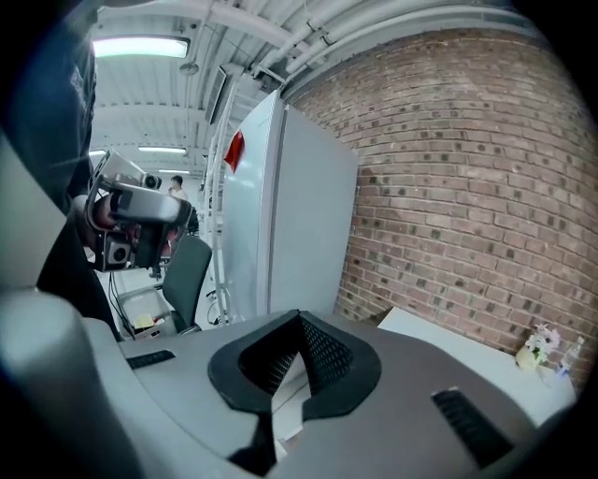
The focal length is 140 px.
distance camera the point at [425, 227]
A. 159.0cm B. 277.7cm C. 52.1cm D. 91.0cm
C
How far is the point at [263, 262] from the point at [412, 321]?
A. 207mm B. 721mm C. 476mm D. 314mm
B
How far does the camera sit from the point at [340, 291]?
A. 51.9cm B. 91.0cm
B
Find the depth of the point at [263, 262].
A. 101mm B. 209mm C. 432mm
C
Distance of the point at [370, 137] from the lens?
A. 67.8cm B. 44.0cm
A
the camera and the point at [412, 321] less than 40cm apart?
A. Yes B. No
B
